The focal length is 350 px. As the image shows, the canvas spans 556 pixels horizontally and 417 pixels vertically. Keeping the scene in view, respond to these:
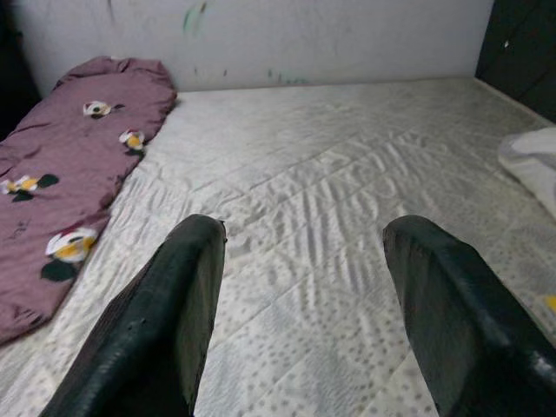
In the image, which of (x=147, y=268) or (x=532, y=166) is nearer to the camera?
(x=147, y=268)

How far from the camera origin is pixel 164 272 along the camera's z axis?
2.66 inches

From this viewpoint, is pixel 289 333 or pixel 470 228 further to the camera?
pixel 470 228

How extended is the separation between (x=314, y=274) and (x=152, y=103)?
36.64 inches

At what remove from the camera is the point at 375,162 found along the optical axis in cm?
91.2

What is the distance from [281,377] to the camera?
469 mm

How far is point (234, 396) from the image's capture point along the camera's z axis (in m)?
0.452

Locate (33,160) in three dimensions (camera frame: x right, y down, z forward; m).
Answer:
(-0.673, -0.125, 0.974)

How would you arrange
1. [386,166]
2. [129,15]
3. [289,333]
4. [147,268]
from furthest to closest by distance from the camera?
[129,15], [386,166], [289,333], [147,268]

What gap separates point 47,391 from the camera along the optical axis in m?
0.474

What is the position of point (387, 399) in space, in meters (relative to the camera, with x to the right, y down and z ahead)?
(0.138, 0.241, 0.440)

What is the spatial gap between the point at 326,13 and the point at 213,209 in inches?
37.83

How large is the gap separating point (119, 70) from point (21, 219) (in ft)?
2.652

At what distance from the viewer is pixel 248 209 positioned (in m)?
0.775

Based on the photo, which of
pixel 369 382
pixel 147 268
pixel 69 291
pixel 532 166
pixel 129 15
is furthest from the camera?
pixel 129 15

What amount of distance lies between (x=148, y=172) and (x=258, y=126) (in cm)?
38.2

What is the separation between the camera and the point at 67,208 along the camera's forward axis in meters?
0.778

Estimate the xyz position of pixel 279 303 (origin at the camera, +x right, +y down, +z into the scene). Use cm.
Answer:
(0.3, 15.7, 56.7)

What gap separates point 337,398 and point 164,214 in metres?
0.519

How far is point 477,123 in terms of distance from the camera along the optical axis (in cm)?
107.5

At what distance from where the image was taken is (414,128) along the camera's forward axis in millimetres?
1070

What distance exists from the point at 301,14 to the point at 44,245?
115.2 cm

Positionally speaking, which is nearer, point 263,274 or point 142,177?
point 263,274
